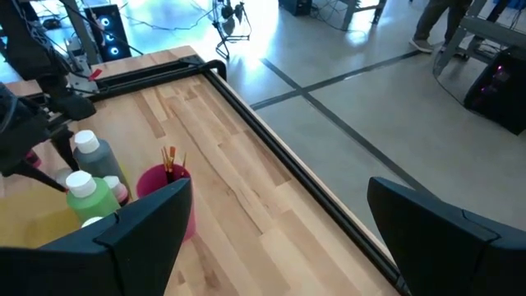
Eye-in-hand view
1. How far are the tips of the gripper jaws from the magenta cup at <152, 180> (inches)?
approx. 13 inches
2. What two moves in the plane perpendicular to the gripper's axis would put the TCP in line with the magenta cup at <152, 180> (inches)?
left 7 inches; down 5 inches
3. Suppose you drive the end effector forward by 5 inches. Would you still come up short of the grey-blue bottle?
yep
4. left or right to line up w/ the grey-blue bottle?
left
